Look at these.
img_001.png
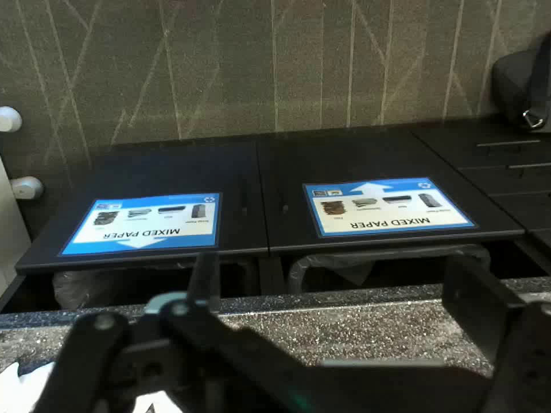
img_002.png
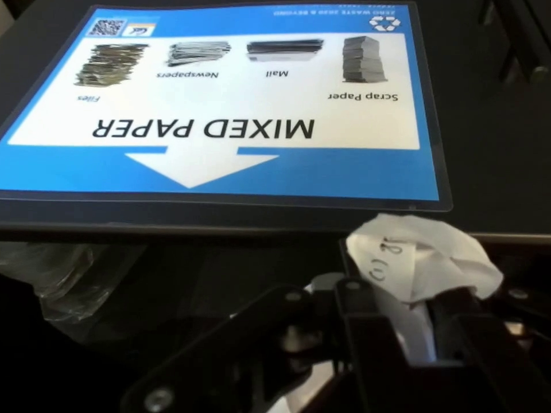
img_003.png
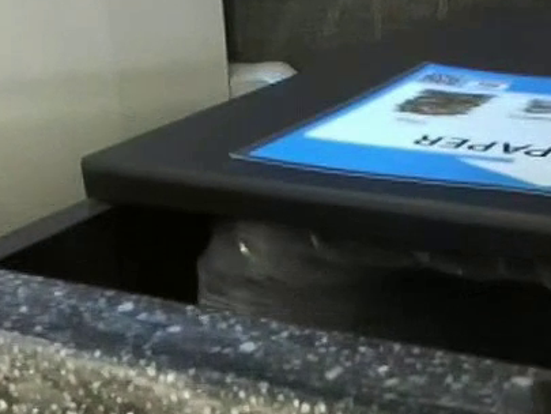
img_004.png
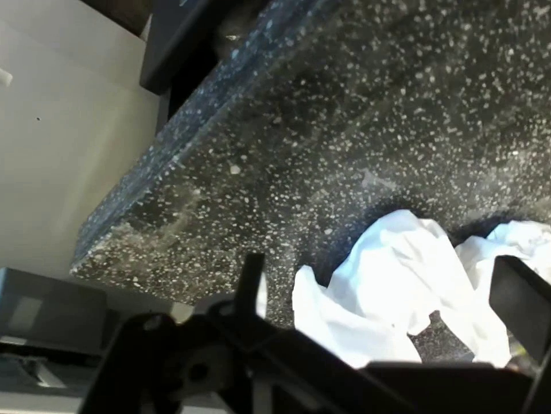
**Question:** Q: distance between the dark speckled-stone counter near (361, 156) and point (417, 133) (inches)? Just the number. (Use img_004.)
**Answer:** 1.0

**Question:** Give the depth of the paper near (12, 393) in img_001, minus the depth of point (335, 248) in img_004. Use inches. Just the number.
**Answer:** 12.7

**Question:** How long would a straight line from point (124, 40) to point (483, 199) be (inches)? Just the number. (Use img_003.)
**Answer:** 27.6

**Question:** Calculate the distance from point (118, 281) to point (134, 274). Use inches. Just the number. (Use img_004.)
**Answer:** 0.5

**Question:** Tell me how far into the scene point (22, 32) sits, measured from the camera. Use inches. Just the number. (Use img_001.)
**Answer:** 44.8

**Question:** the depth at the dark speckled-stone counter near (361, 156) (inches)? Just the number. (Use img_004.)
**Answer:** 7.5

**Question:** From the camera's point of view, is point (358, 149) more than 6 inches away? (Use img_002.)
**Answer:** yes

